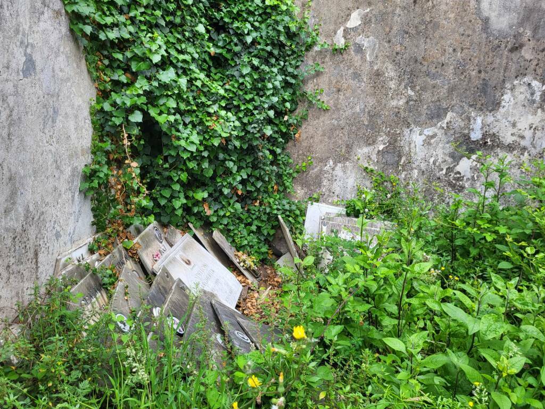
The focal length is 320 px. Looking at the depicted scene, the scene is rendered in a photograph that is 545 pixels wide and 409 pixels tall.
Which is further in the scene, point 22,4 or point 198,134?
point 198,134

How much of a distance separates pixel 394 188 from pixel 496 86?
5.73 ft

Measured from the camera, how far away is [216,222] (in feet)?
12.8

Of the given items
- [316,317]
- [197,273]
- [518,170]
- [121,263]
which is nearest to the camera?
[316,317]

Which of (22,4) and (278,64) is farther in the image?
(278,64)

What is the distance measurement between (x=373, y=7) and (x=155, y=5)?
2.93 m

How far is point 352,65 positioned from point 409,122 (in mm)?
1151

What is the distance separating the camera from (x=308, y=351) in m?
1.42

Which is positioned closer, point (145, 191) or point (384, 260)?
point (384, 260)

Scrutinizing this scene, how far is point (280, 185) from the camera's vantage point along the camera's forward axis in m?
4.66

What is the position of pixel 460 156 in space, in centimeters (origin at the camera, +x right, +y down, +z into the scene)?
(249, -64, 419)

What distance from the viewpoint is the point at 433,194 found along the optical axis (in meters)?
4.33

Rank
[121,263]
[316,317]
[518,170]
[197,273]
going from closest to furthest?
[316,317], [121,263], [197,273], [518,170]

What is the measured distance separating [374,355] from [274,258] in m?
2.98

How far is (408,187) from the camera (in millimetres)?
4422

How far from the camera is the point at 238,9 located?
3977mm

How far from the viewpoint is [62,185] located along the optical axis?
2410mm

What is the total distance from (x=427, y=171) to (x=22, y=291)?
14.8ft

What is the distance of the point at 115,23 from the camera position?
8.95 ft

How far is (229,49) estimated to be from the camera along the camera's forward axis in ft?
13.3

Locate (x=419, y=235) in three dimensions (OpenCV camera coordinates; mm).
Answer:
(1449, 303, 3123)

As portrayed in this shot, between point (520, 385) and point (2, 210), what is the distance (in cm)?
282

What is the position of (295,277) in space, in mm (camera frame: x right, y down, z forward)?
(157, 497, 2146)
